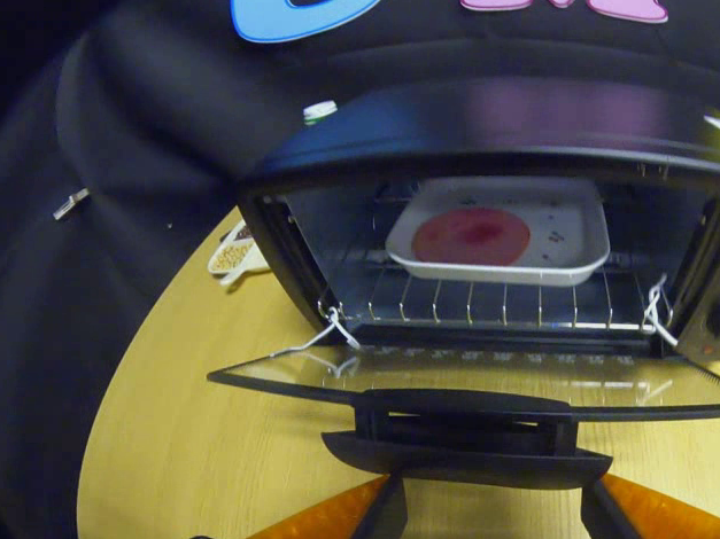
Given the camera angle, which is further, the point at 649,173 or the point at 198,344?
the point at 198,344

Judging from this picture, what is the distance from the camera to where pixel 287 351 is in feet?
1.136

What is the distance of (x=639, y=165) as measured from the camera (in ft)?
0.420

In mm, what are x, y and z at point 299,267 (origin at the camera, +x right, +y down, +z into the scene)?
(-46, -3, 280)

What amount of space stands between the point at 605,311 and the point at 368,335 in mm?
188

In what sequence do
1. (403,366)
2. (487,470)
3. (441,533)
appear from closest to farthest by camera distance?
(487,470) < (441,533) < (403,366)

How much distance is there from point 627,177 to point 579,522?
0.228 meters

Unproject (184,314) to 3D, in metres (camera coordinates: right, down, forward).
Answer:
(-0.249, 0.056, 0.479)

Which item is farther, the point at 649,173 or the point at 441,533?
the point at 441,533

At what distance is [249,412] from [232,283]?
0.731 ft

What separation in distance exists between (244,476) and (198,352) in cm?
18.7

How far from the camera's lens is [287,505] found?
0.747 ft

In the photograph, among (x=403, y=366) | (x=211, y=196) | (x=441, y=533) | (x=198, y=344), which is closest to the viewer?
(x=441, y=533)

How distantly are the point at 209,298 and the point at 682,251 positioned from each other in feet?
1.670

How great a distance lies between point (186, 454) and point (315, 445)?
15.4 cm

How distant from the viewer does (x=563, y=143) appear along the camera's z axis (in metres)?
0.145

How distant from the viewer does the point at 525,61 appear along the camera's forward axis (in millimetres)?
530

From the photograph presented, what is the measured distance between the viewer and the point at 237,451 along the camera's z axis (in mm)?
281

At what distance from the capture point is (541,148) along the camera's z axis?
146mm

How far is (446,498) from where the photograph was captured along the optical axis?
0.638 feet

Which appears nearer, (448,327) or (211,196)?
(448,327)

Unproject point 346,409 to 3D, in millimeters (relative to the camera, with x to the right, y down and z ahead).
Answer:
(-16, 122, 276)

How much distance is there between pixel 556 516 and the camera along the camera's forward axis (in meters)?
0.156
